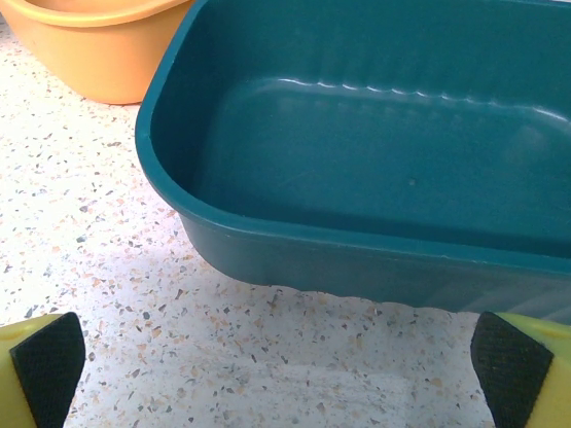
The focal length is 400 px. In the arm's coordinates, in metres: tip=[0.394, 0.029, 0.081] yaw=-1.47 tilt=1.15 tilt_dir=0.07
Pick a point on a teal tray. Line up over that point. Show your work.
Teal tray: at (372, 171)
Going straight down, the gripper lands at: (265, 401)
Gap right in the picture ≈ 0.056 m
Gap up in the picture ≈ 0.110 m
Picture right, in the arm's axes = (cos(yaw), sin(yaw)) = (cos(-1.47), sin(-1.47)) = (0.101, -0.995)
Picture up, in the arm's axes = (-sin(yaw), cos(yaw)) = (0.995, 0.101)
Move = gap right × picture right + gap up × picture up = 0.056 × (0.101, -0.995) + 0.110 × (0.995, 0.101) = (0.115, -0.045) m
Goal = tip + move = (0.394, 0.029) + (0.115, -0.045) = (0.509, -0.016) m
Distance to move = √(0.115² + (-0.045)²) = 0.123 m
Lined up before the move (within 0.02 m)? 0.123 ≥ 0.02, so no
